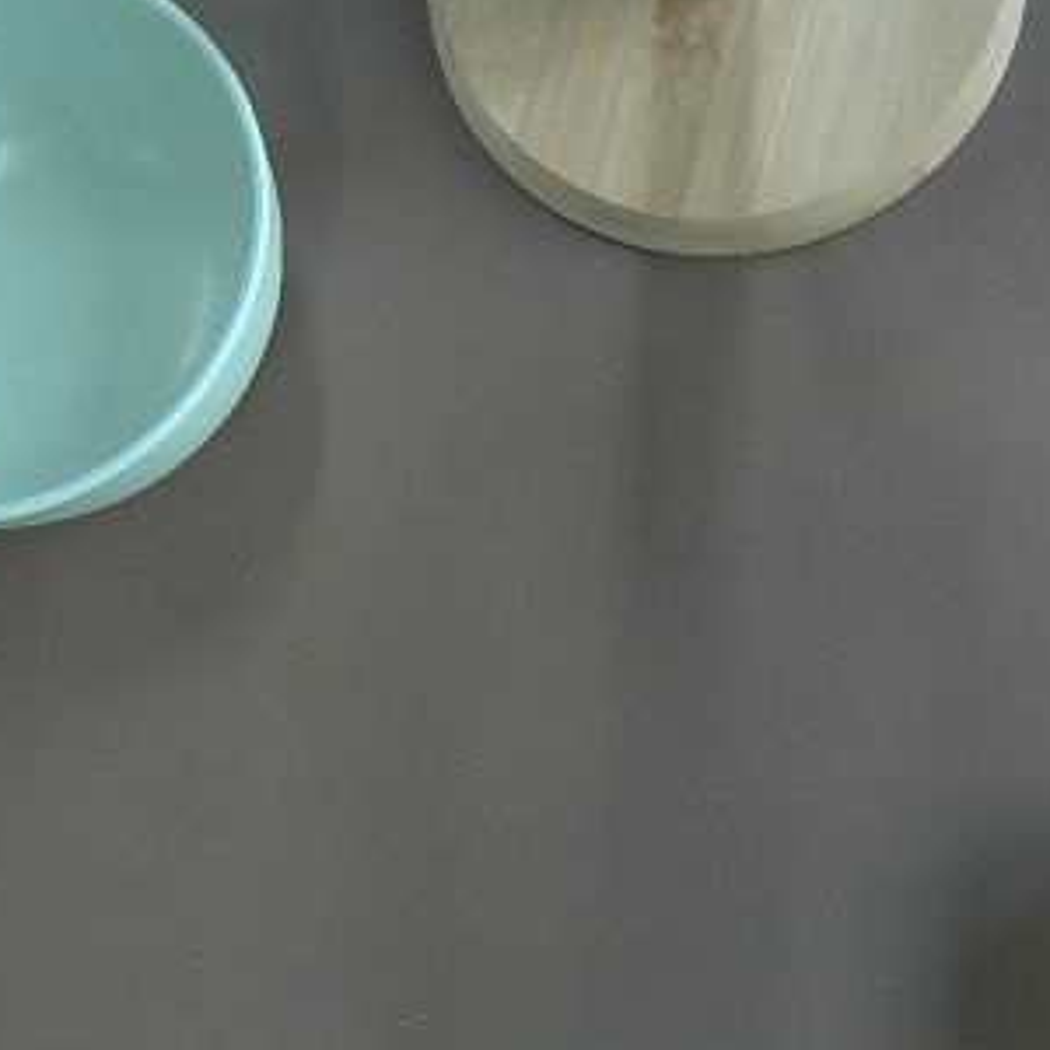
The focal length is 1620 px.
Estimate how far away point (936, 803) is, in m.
0.378
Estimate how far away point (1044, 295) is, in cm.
39.3
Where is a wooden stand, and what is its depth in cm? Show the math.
Location: (715, 54)
Edges: (442, 54), (1009, 54)
Size in pixels = 1009 - 442 = 567 px
True size ≈ 14.0 cm
Depth = focal length · true size / size in pixels = 1620 · 14.0 / 567 = 40.0 cm
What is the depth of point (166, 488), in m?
0.403
